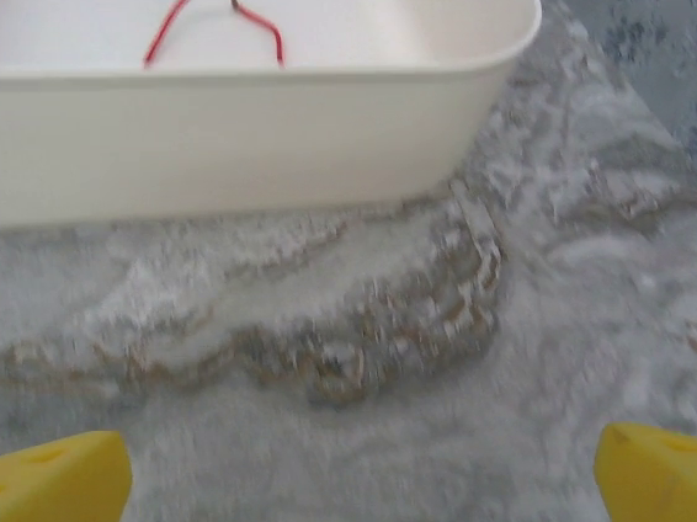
Query: Which one's further back, the surface at (245, 81) or the surface at (640, 360)?
Result: The surface at (640, 360).
Query: Between the surface at (137, 248) and the surface at (88, 51), what's closest to the camera?
Result: The surface at (137, 248), by the look of it.
Query: Tell me which of the surface at (671, 69) and the surface at (154, 321) is more distant from the lens.
Result: the surface at (671, 69)
Query: Compute the depth of the surface at (632, 118) in camera coordinates.
Result: I'd estimate 268 mm.
